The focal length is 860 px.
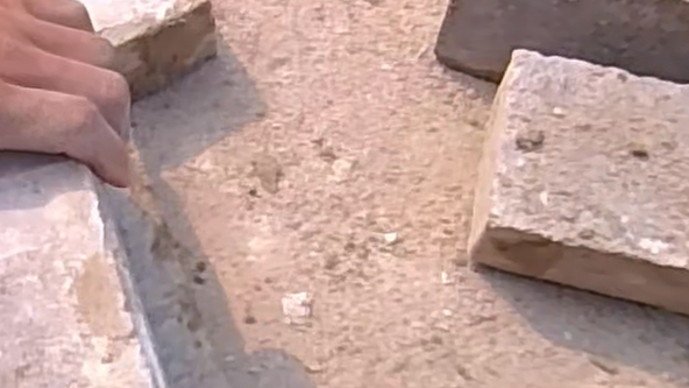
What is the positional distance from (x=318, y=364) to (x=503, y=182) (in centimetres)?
13.7

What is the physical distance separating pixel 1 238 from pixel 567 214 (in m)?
0.274

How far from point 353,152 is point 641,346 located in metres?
0.190

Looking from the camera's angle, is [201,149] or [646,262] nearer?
[646,262]

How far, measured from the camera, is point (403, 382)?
0.471 m

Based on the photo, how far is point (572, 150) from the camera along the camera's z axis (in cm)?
46.2

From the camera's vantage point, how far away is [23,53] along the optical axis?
0.313 meters

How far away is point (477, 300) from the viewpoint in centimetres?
49.1

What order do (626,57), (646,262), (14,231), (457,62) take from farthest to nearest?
(457,62), (626,57), (646,262), (14,231)

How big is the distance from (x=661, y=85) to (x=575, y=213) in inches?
3.69

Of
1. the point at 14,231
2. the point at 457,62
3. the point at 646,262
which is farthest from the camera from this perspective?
the point at 457,62

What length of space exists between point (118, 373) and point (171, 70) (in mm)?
260

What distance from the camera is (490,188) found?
45.2 centimetres

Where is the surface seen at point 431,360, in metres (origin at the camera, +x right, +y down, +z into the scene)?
(0.045, 0.088, 0.477)

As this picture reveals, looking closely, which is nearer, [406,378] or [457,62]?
[406,378]

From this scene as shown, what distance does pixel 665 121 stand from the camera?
47.1cm

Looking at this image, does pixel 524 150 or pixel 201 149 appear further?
pixel 201 149

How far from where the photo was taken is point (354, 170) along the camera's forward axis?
51.8cm

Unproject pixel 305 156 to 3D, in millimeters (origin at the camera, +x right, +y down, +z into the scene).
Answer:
(-24, -23, 519)

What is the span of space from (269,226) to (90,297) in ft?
0.688

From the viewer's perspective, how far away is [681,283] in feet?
1.490

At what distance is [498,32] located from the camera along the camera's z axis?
0.514 meters

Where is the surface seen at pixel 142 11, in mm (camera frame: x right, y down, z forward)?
(-116, -105, 482)
